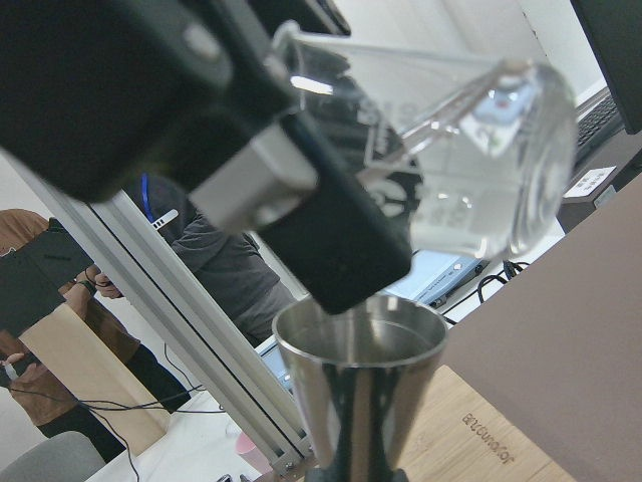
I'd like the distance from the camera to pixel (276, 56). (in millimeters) 88 mm
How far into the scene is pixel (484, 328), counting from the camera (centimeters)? 54.4 cm
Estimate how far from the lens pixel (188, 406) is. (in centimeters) 119.9 cm
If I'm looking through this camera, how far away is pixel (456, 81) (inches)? 4.5 in
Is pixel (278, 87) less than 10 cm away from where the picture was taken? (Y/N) Y
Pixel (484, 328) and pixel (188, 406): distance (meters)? 0.902 m
